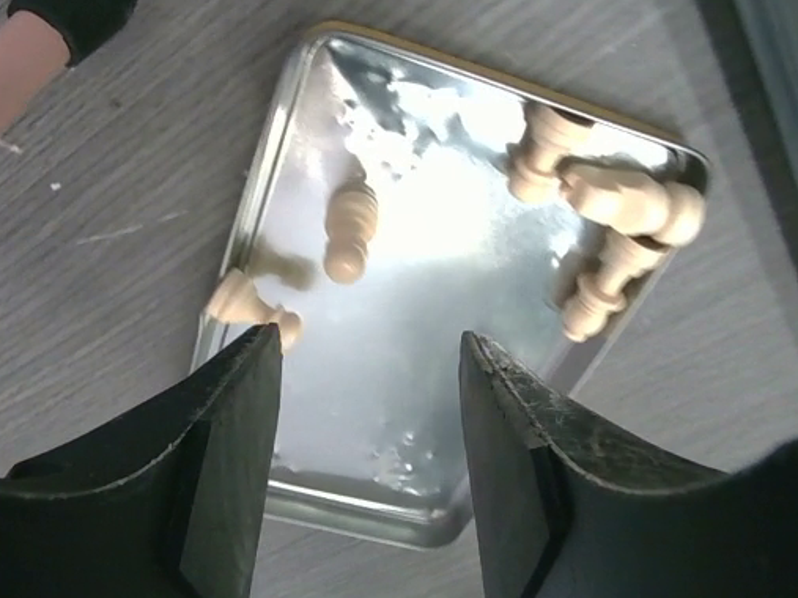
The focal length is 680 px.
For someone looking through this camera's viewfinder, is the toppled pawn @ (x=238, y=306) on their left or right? left
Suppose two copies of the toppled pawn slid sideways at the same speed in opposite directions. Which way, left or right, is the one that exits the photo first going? left
